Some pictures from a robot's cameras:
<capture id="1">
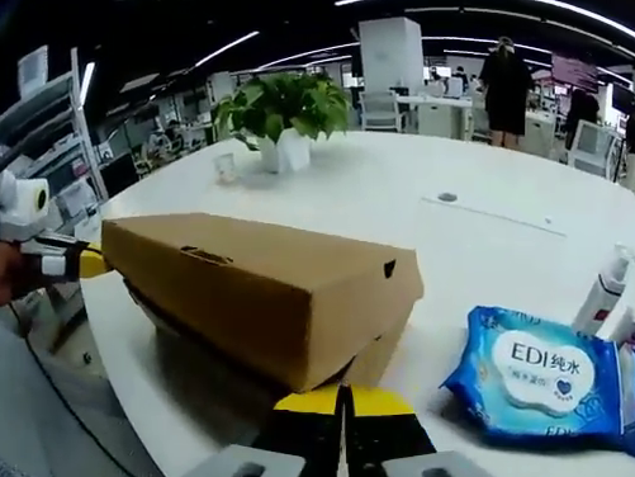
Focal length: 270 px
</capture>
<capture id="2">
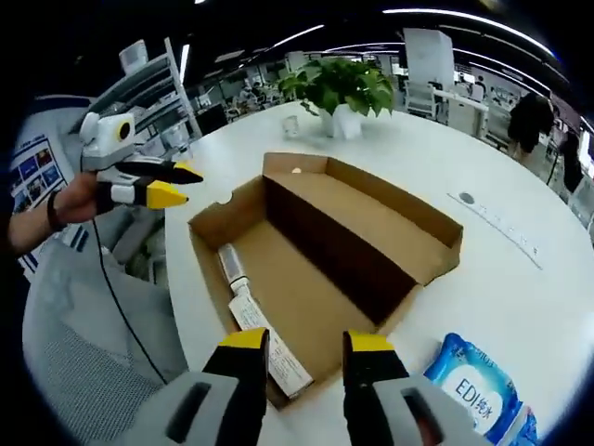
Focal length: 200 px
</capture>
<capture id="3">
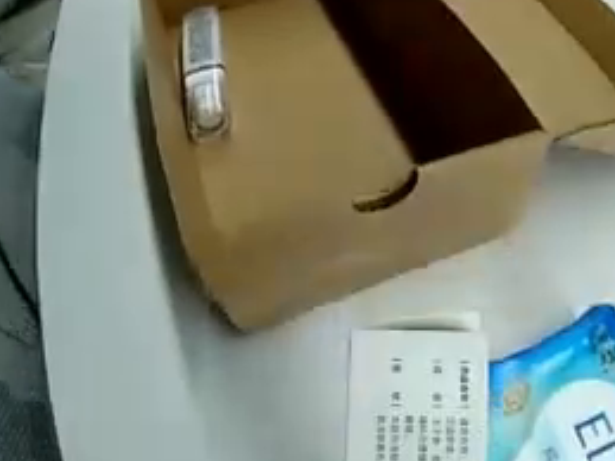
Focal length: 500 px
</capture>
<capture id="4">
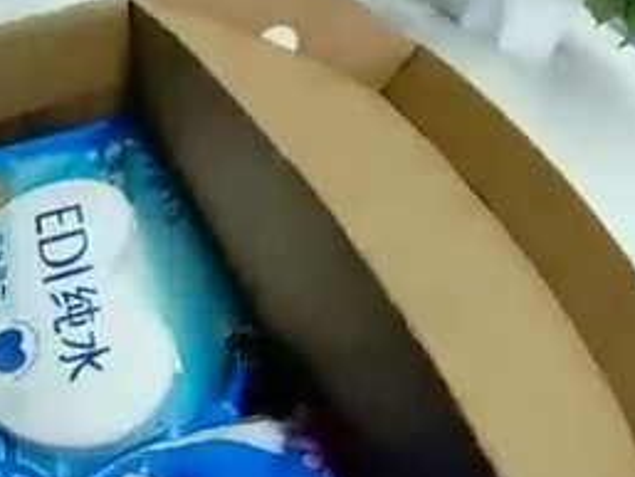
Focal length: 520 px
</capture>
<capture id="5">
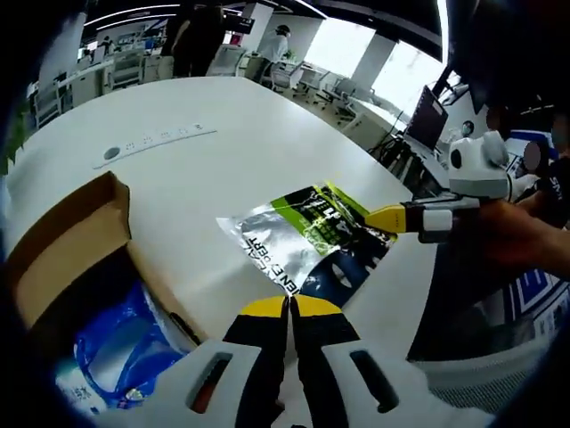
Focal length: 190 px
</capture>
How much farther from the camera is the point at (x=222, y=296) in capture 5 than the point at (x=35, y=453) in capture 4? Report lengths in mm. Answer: 65mm
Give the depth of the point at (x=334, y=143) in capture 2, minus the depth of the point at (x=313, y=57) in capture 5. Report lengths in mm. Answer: -3466mm
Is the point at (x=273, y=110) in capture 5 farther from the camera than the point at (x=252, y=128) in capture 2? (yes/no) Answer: No
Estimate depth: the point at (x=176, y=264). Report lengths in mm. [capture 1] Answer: 136mm
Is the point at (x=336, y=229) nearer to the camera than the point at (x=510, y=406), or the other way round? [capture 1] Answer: The point at (x=510, y=406)
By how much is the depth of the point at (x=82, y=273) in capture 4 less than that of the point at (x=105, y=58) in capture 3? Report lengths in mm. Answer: 240mm
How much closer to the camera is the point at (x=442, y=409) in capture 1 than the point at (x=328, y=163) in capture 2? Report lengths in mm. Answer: 225mm
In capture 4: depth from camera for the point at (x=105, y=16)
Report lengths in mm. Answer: 172mm
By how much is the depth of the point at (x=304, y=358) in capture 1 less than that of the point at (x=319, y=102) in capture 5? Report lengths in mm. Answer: 3807mm
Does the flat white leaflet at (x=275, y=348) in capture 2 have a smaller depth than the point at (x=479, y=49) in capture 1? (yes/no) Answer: Yes
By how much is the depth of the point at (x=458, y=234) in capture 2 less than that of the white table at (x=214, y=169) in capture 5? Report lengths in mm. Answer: 76mm
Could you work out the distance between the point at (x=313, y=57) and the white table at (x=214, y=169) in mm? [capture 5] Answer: 5832mm
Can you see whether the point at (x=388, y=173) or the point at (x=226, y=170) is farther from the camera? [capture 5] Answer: The point at (x=388, y=173)
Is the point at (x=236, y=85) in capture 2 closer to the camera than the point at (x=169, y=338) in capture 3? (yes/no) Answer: No
